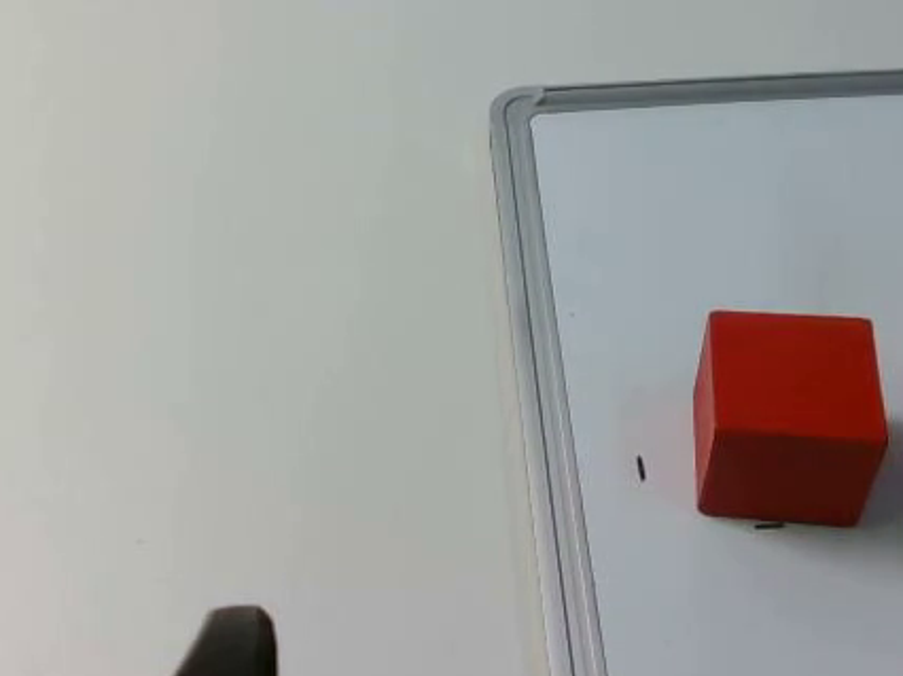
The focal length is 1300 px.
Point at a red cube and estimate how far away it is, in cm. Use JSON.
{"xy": [789, 407], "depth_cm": 39.7}
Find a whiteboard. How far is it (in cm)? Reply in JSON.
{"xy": [798, 666], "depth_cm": 39.6}
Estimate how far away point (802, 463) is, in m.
0.400
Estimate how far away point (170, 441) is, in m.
0.471
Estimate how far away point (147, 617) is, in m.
0.424
